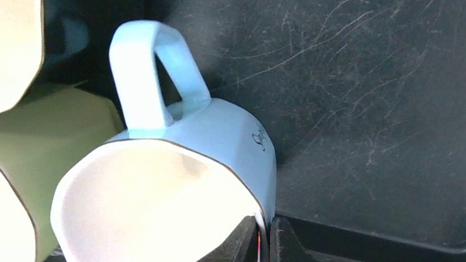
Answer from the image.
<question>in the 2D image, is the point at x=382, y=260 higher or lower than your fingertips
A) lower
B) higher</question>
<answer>A</answer>
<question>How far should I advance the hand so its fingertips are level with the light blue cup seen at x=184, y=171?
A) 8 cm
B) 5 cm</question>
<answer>B</answer>
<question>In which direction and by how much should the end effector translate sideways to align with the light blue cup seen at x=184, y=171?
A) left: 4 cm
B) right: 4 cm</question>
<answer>A</answer>
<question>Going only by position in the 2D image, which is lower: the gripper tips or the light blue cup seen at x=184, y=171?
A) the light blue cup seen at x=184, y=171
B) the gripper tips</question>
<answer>B</answer>
